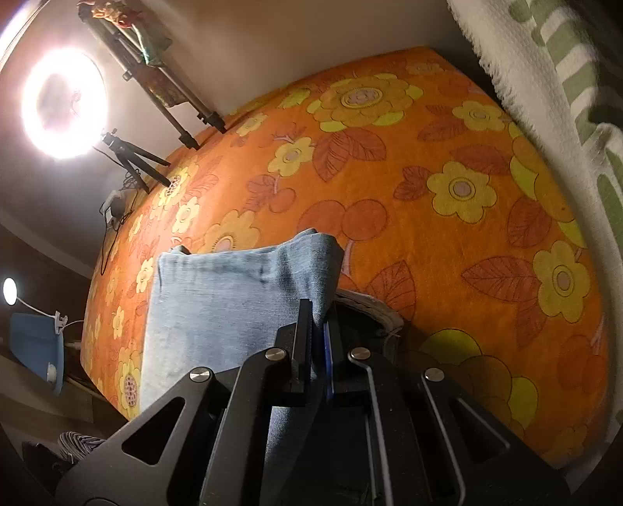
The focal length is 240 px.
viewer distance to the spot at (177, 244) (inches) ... 13
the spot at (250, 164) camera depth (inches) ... 13
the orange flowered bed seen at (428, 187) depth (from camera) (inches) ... 8
